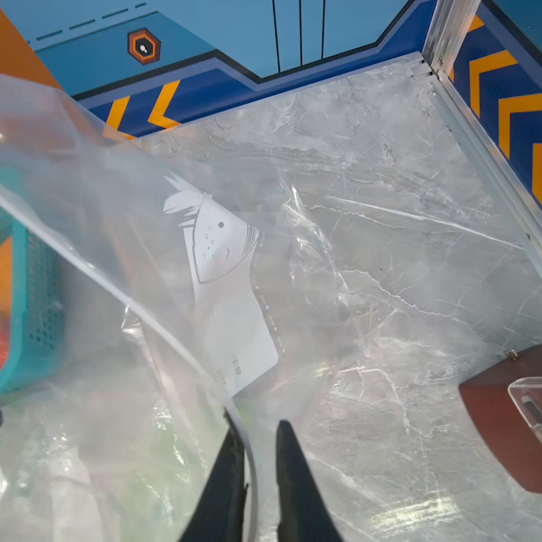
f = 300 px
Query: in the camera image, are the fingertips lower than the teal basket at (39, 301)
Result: Yes.
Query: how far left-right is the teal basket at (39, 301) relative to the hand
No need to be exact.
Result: 24 cm left, more or less.
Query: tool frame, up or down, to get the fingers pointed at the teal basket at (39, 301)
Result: Move the gripper down.
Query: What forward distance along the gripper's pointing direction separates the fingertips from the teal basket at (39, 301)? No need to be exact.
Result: 21 cm.
